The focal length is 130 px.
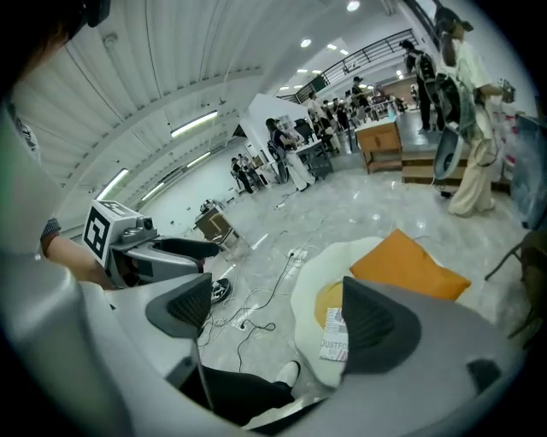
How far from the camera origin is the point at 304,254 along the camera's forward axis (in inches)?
49.32

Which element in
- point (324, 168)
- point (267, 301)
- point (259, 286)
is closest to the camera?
point (267, 301)

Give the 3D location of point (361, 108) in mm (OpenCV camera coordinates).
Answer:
(1522, -1879, 1637)

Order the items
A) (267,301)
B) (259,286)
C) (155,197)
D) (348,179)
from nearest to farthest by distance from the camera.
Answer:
1. (267,301)
2. (259,286)
3. (348,179)
4. (155,197)

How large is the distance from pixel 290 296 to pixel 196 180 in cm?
514.9

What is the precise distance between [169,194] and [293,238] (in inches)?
199.90

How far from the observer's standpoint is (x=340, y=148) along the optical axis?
2789 mm

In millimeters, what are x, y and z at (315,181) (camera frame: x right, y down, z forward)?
(901, -738, 2741)

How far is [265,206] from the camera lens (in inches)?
119.09

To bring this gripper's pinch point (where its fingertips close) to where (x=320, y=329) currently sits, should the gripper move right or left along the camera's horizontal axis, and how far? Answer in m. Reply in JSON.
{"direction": "right", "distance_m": 0.233}

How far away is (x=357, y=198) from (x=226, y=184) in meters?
4.645

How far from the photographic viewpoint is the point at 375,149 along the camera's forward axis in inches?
56.58

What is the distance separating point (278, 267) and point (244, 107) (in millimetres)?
4317

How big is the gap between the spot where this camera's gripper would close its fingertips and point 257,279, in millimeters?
1362

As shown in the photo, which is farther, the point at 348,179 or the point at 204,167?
the point at 204,167

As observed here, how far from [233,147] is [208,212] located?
13.028 feet

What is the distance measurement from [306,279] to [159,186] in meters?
5.859

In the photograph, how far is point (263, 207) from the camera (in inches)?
120.98

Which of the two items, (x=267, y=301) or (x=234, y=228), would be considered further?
(x=234, y=228)

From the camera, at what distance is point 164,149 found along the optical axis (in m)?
2.658

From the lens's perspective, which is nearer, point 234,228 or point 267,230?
point 234,228

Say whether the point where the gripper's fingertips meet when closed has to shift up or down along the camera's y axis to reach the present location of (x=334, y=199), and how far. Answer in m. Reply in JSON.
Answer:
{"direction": "up", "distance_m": 0.277}

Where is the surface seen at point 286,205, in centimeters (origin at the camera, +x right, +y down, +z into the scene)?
(22.6, -18.2, 249.6)

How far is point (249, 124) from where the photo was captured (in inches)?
138.68

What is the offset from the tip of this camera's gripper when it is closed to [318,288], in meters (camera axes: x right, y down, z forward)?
(0.265, 0.393, 0.580)

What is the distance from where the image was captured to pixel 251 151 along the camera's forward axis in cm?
456.4

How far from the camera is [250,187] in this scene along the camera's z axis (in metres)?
4.888
